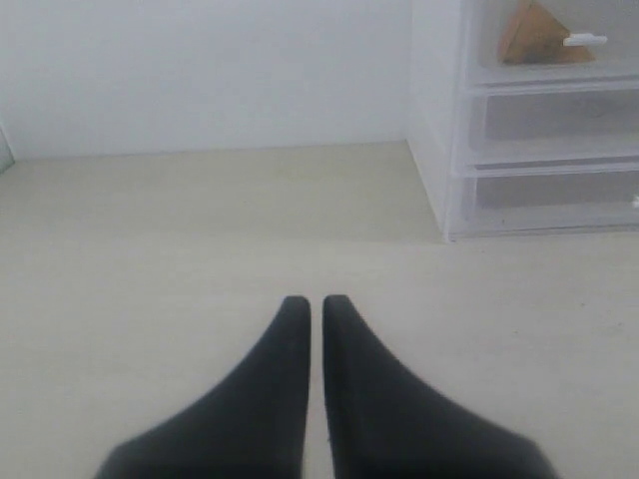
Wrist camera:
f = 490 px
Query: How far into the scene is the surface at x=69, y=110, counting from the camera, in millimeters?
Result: 672
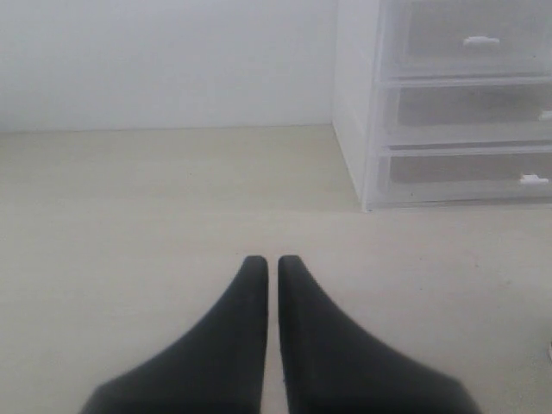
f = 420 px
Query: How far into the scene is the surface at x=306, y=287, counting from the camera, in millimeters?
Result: 95
